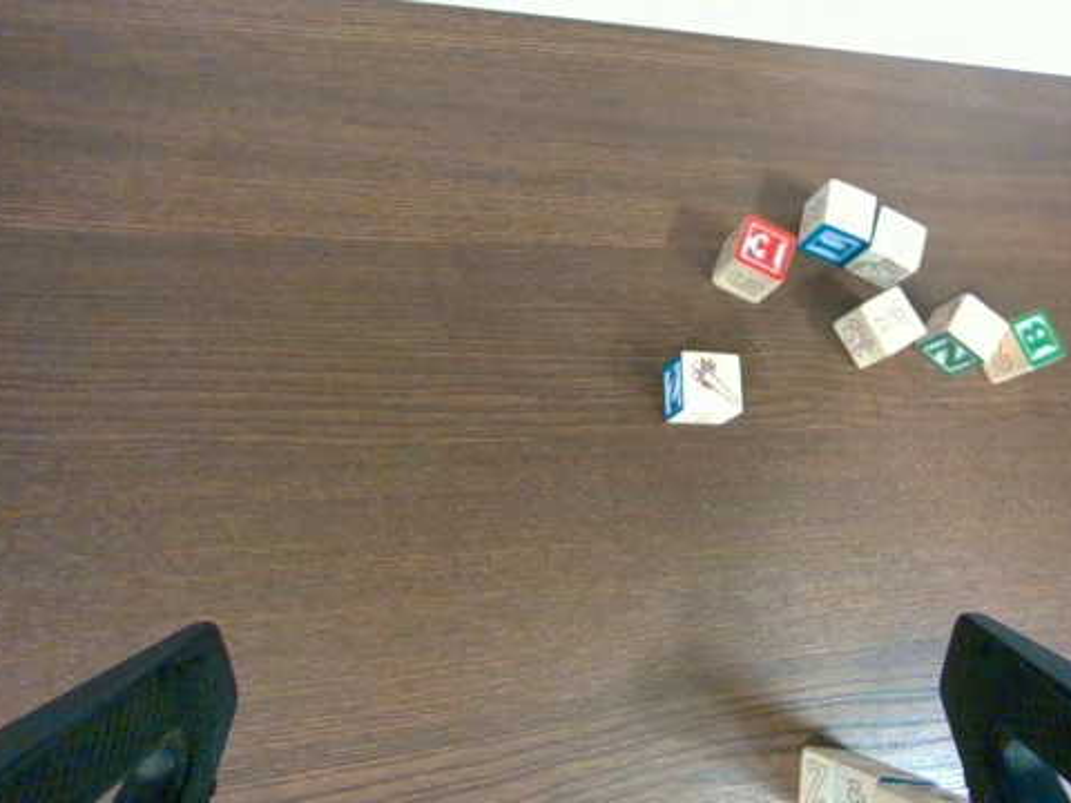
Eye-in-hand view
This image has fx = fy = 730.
the pale block at column 882, row 326 width	40 mm
the cube at column 697, row 378 grasp width	38 mm
the pale block at column 882, row 326 depth	390 mm
